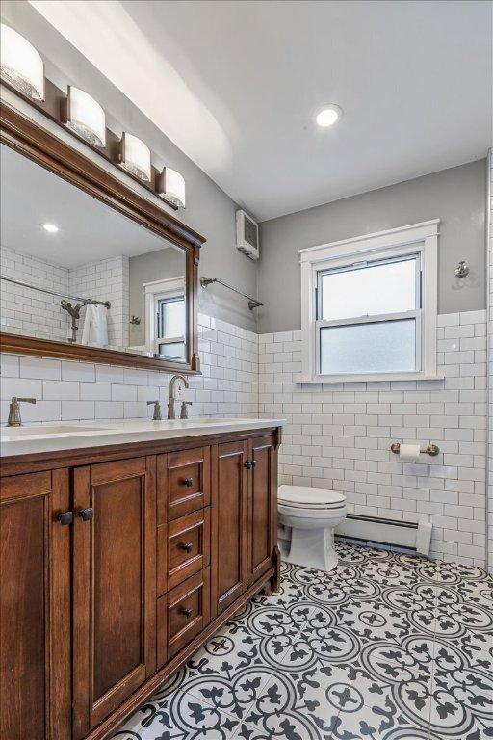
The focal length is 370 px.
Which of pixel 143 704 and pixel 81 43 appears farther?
pixel 81 43

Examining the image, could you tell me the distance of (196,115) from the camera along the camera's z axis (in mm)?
1975

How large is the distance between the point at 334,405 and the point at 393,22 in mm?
2090

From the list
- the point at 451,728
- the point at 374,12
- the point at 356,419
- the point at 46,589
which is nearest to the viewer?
the point at 46,589

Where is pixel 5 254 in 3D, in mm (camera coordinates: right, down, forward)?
(-874, -417, 1349)

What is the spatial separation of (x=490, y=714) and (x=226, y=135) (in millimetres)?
2794

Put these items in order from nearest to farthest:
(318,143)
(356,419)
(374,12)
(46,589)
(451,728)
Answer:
(46,589)
(451,728)
(374,12)
(318,143)
(356,419)

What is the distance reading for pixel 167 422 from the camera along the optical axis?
1.86m

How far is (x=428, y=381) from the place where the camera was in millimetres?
2461

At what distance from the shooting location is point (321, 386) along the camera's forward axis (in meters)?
2.83

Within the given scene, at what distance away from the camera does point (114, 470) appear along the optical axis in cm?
107

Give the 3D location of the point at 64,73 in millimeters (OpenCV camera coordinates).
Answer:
(-745, -1216, 1528)

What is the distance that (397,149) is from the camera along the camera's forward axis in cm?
228

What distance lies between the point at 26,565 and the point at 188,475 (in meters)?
0.59

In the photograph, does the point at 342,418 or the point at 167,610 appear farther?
the point at 342,418

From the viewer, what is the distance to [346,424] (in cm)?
271

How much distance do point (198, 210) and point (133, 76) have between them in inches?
30.8

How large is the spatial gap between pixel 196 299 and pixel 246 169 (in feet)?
3.09

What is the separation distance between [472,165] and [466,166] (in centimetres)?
3

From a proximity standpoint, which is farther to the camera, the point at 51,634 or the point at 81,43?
the point at 81,43

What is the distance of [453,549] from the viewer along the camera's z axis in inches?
92.4

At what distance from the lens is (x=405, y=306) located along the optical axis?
262 cm

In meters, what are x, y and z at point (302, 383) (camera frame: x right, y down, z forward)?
(0.43, 0.10, 2.87)
